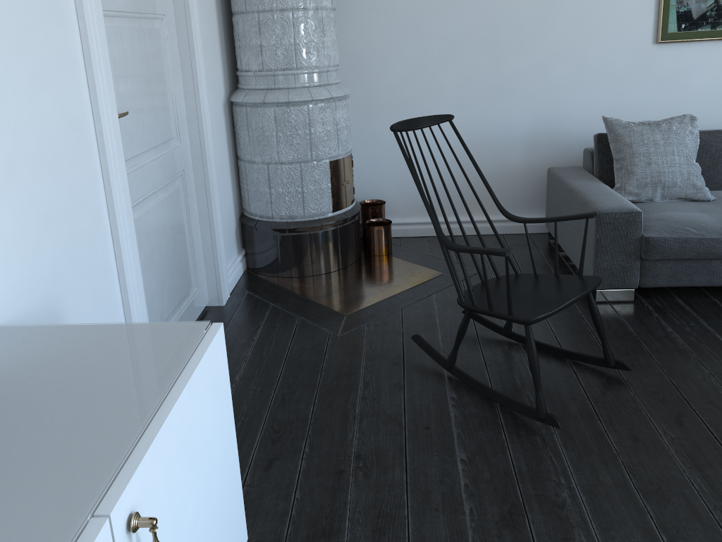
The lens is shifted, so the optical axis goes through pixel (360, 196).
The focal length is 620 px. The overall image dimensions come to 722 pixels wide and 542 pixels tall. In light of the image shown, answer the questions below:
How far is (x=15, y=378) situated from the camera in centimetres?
902

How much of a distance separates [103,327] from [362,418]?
874 cm

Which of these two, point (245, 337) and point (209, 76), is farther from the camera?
point (209, 76)

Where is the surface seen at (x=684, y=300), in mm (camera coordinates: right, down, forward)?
(1616, 519, 3096)

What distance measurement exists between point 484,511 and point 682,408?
0.92m

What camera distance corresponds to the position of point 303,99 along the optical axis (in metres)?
3.40

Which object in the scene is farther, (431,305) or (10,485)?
(10,485)

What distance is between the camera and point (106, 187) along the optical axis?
2.07 meters

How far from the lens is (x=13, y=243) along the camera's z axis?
1574 millimetres

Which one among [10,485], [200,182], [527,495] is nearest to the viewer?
[527,495]

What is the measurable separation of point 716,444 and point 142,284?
6.73 ft

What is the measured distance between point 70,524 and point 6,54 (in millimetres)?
8459

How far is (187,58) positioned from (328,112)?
0.86 meters

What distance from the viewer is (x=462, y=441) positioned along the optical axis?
2.13 m

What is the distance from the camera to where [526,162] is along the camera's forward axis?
4105 millimetres

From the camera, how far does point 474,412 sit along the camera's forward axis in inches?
90.0

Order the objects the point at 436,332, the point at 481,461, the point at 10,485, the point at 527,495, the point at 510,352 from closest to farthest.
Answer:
the point at 527,495, the point at 481,461, the point at 510,352, the point at 436,332, the point at 10,485

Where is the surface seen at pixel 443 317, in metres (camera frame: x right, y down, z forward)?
(0.40, 0.59, 3.05)

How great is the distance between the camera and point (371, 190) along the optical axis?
421 cm

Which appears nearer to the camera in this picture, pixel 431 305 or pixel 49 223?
pixel 49 223

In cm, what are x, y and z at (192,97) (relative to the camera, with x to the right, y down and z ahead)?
(-82, -48, 303)

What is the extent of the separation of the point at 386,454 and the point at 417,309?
1130 mm

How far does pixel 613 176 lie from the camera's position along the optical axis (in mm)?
3663
